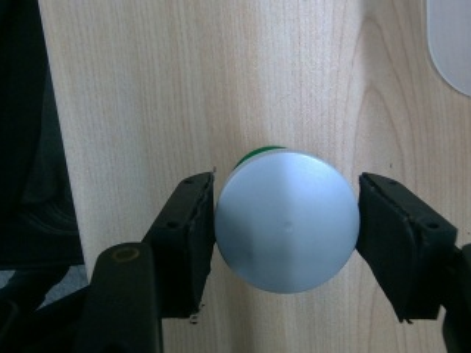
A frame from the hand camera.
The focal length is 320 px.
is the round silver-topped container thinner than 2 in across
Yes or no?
Yes
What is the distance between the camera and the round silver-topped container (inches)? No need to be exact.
3
